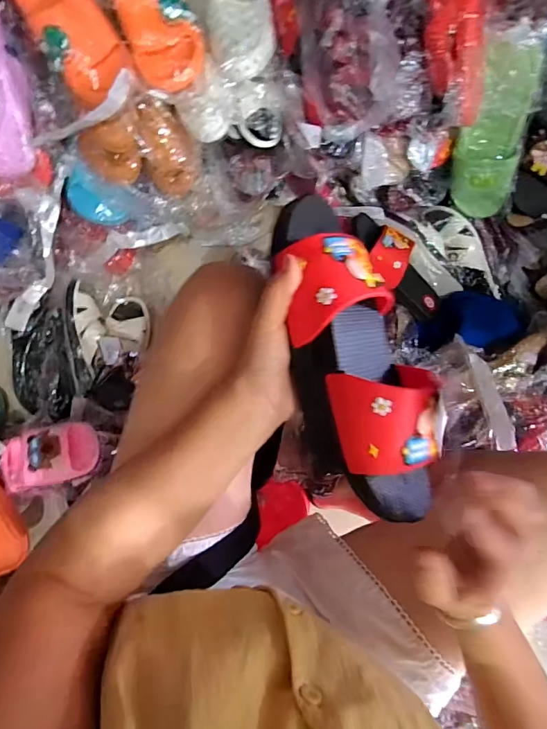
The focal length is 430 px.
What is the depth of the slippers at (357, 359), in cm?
31.8
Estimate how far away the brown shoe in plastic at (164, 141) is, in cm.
64.3
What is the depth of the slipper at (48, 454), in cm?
65.6
